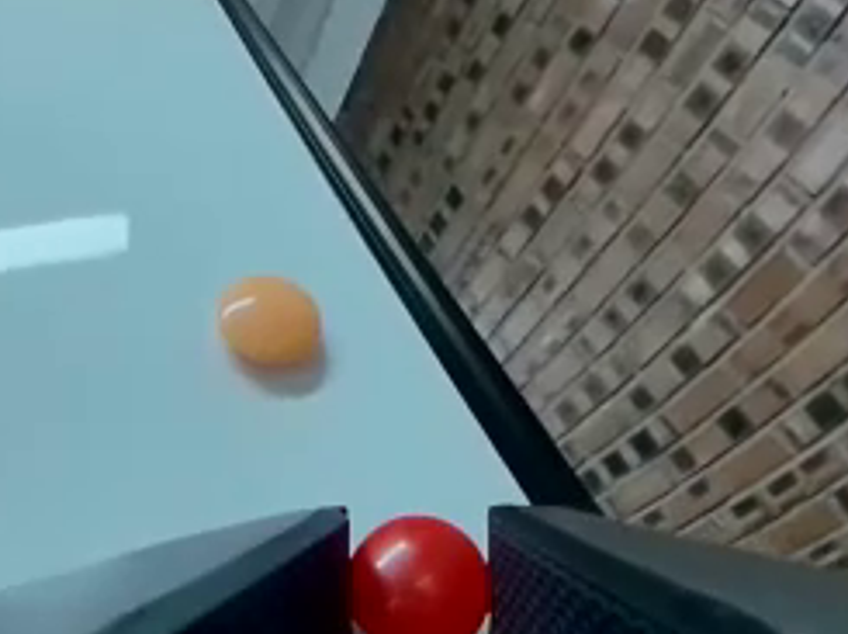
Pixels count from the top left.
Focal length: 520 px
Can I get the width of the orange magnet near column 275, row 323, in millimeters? approx. 28 mm
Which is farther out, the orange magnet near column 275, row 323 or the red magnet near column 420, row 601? the orange magnet
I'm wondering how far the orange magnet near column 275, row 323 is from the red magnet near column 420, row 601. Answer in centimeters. approx. 8.0 cm
